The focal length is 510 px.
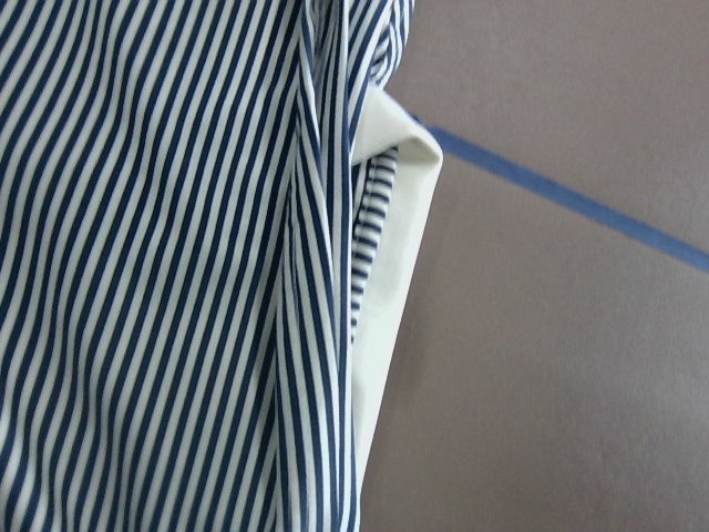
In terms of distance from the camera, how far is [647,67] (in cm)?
28.0

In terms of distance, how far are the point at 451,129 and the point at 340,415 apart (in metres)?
0.141

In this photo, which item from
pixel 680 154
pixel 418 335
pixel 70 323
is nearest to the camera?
pixel 70 323

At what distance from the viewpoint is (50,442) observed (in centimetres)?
18.3

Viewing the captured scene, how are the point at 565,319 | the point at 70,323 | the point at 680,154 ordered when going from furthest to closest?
1. the point at 680,154
2. the point at 565,319
3. the point at 70,323

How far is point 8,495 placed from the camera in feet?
0.582

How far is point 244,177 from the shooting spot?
0.206 metres

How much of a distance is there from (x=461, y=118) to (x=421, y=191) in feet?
0.154

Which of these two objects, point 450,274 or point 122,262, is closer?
point 122,262

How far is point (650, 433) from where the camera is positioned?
0.252 m

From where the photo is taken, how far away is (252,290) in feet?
0.661

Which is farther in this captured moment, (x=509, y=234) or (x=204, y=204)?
(x=509, y=234)

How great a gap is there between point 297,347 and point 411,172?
9.2 centimetres

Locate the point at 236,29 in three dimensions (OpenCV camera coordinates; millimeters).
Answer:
(-50, -98, 214)

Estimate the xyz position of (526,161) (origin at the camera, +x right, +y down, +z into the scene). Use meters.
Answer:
(0.084, -0.051, 0.253)

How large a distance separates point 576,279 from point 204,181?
0.592 ft

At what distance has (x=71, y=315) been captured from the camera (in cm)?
18.8

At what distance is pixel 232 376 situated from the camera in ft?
0.639

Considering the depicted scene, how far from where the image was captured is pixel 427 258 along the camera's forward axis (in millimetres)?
234

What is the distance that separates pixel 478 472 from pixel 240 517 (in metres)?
0.104

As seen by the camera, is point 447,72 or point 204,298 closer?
point 204,298

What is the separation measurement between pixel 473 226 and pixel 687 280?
4.86 inches

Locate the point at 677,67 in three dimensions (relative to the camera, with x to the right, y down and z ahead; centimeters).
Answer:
(17.9, -11.0, 28.5)
